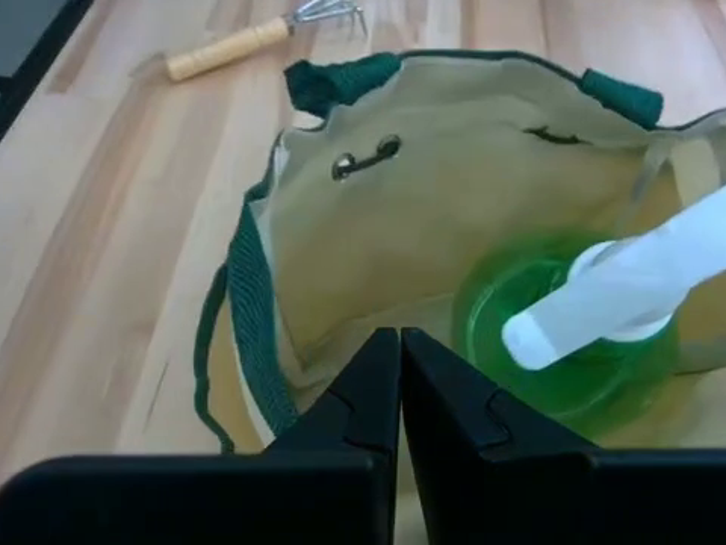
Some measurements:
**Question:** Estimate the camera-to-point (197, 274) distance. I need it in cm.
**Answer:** 27.5

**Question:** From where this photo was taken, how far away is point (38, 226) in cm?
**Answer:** 28.6

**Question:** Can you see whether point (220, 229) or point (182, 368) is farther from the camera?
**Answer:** point (220, 229)

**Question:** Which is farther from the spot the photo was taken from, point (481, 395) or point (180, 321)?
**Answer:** point (180, 321)

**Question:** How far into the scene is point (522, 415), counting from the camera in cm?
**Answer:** 6.8

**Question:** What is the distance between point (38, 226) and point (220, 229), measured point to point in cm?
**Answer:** 10.6

